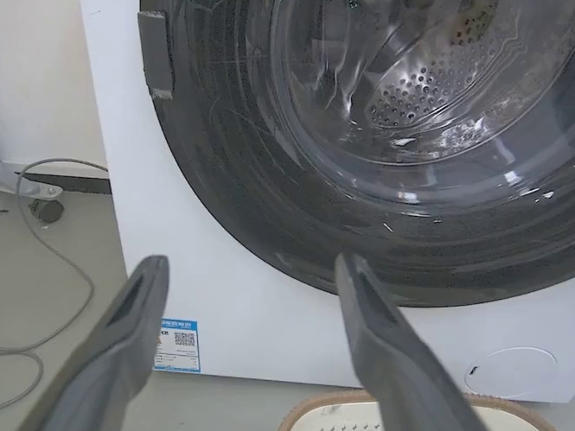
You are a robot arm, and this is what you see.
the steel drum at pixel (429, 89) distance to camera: 42.2cm
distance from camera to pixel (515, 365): 56.3cm
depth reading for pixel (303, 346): 55.6cm
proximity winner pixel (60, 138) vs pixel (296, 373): Pixel (296, 373)
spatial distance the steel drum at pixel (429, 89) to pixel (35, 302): 73.8cm
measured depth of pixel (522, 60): 39.9cm
